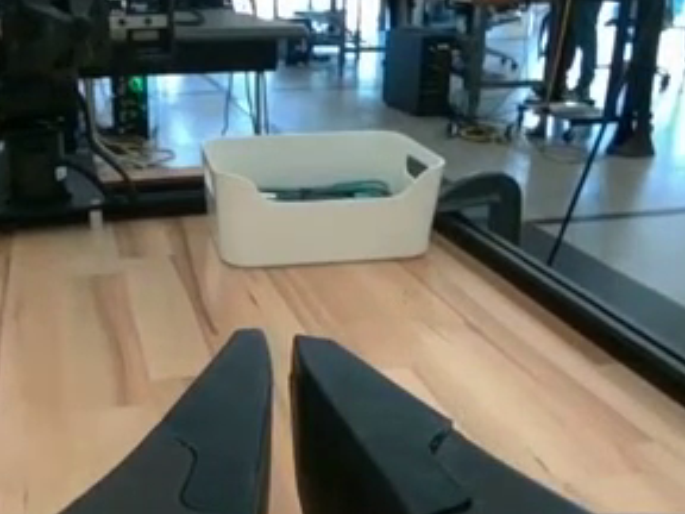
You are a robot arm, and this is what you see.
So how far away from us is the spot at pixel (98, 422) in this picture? 0.4 meters.
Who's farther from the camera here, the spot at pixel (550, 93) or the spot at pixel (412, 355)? The spot at pixel (550, 93).
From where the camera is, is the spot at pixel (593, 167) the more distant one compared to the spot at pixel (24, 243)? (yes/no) Yes.
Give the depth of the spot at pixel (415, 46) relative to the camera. 4.7 meters.
